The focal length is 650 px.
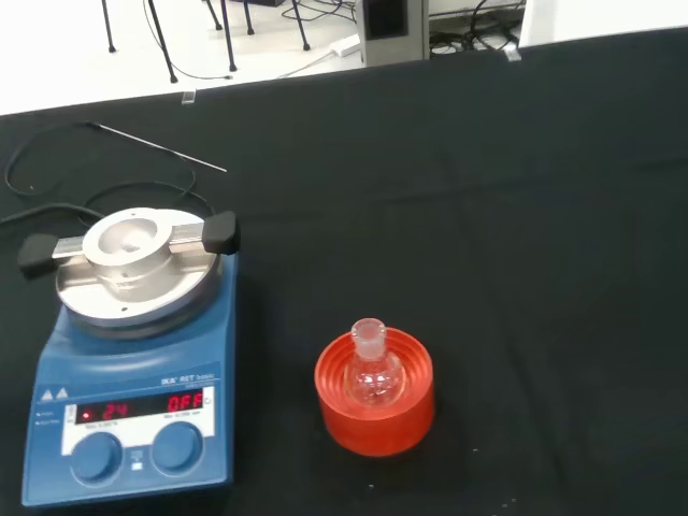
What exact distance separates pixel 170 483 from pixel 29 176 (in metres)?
0.566

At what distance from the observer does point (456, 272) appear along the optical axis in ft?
2.204

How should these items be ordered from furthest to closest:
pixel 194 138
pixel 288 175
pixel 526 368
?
1. pixel 194 138
2. pixel 288 175
3. pixel 526 368

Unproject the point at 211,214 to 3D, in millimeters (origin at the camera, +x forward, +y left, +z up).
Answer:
(786, 162, 54)

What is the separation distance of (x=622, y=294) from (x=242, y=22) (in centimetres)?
288.4

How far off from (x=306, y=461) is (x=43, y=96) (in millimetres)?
2620

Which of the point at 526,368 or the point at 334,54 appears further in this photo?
the point at 334,54

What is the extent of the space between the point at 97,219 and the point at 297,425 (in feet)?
1.323

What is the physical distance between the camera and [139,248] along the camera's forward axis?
58.0cm

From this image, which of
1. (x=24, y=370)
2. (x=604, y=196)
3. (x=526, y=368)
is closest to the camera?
(x=526, y=368)

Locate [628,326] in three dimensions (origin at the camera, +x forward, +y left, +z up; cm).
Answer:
(60.0, -25.5, -6.1)

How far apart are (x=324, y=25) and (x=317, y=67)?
1.351ft

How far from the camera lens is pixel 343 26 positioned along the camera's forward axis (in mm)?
3018

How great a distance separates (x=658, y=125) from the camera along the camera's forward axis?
83.6 centimetres

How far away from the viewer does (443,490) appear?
0.499m

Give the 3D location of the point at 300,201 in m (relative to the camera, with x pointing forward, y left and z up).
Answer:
(0.789, 0.056, 0.069)

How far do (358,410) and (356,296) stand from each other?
170 mm

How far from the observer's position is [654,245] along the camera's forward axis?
26.53 inches

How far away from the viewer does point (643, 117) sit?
0.852 m

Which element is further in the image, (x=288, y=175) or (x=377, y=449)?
(x=288, y=175)

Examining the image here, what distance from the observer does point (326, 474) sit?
1.699ft

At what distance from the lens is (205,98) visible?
1004 mm

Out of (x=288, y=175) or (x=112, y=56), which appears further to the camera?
(x=112, y=56)
